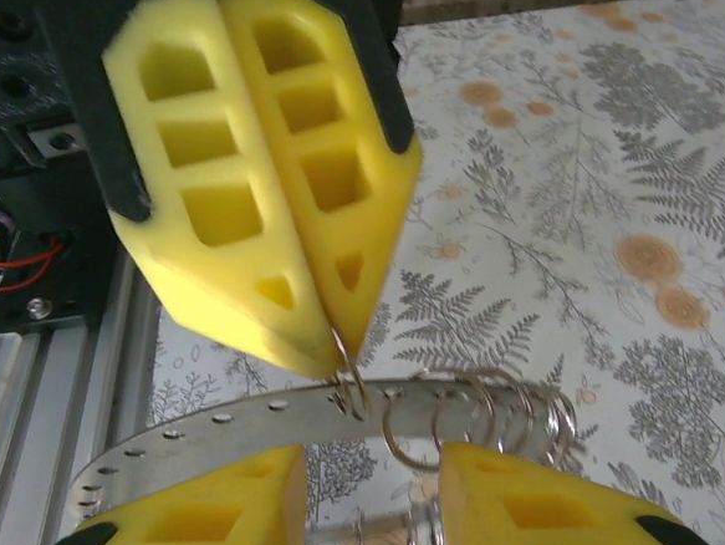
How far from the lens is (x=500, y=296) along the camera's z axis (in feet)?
1.000

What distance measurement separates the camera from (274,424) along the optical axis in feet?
0.321

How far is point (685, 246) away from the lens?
1.054ft

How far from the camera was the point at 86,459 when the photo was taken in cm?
25.6

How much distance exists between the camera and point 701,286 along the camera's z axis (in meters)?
0.301

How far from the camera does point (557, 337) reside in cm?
28.4

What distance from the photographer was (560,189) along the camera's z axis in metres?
0.362

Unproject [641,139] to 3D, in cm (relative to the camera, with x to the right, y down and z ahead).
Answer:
(22.7, -10.8, 39.2)

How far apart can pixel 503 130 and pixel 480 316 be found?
19.2cm

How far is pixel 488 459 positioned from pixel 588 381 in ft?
0.707

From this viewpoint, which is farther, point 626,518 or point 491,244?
point 491,244

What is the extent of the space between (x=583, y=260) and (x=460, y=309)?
0.304ft

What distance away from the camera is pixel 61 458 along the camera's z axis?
258 mm

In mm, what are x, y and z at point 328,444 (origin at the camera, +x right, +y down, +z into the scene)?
(-18, 91, 253)

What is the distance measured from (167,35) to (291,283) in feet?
0.141

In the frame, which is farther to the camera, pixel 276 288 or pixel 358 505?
pixel 358 505

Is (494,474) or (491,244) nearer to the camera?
(494,474)
